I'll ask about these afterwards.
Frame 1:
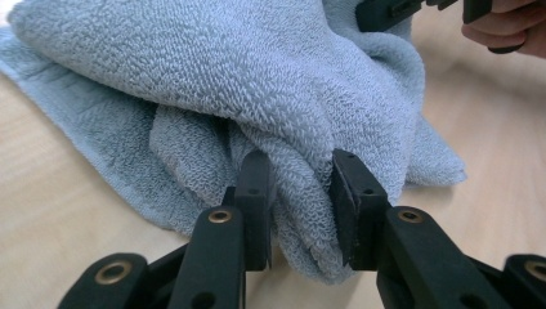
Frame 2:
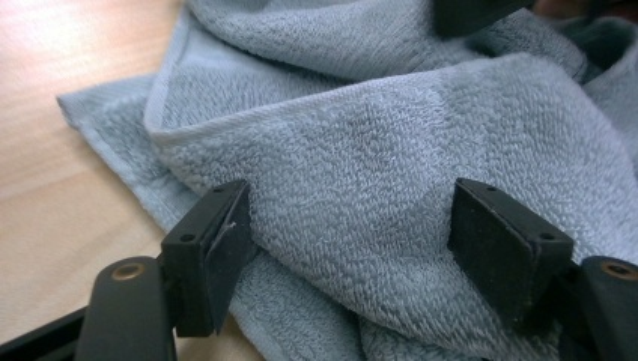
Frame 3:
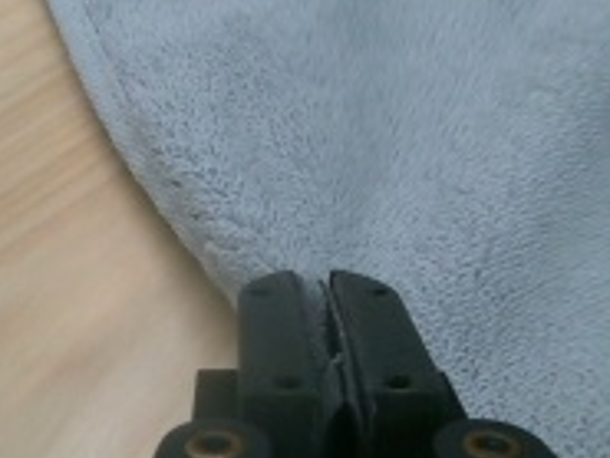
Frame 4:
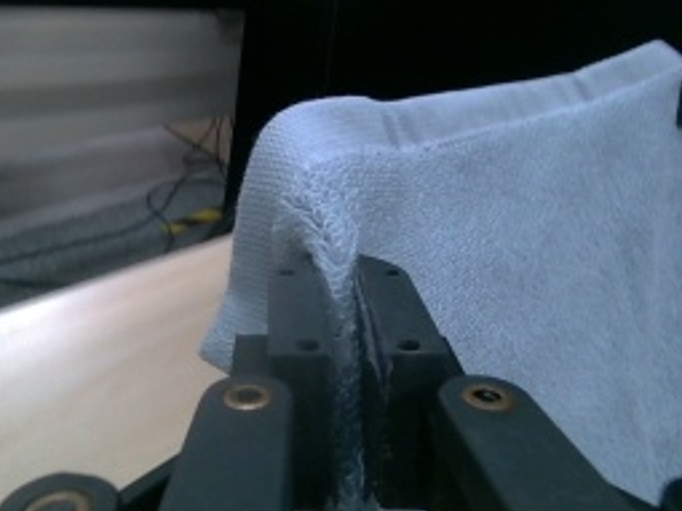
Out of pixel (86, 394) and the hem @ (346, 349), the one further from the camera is pixel (86, 394).
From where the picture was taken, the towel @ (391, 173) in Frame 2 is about 9 cm away.
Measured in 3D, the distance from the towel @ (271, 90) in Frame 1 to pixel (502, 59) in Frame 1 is 34 cm.
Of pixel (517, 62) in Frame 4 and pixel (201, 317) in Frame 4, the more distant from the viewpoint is pixel (517, 62) in Frame 4.
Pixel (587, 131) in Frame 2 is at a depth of 10 cm.
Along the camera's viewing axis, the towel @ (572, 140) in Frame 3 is 18 cm out.
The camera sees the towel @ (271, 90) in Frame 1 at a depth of 9 cm.
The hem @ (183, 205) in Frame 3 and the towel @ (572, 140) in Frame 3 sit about 10 cm from each other.
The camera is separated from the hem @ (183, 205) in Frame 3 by 13 cm.
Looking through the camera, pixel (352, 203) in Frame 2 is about 9 cm away.
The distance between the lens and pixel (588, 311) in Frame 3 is 15 cm.
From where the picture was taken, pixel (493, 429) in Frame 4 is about 7 cm away.
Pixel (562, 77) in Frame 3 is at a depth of 18 cm.
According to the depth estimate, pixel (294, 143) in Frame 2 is 10 cm from the camera.
